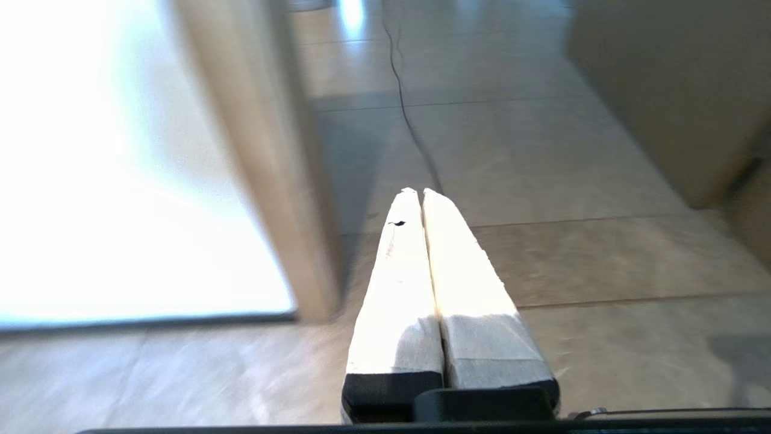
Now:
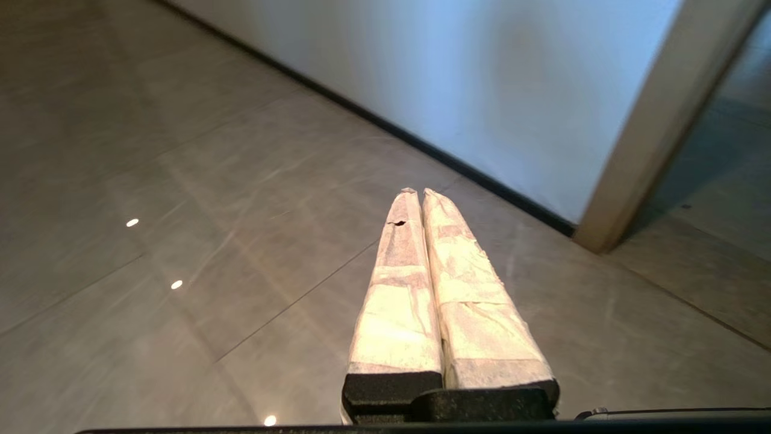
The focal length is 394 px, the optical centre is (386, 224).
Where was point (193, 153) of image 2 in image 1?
hidden
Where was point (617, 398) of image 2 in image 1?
[581, 401]
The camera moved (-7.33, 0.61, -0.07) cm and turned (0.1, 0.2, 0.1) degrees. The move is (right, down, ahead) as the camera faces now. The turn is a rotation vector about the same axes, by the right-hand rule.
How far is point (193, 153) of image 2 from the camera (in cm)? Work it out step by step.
In image 1: hidden, so can't triangulate
Estimated depth ≈ 136.0 cm
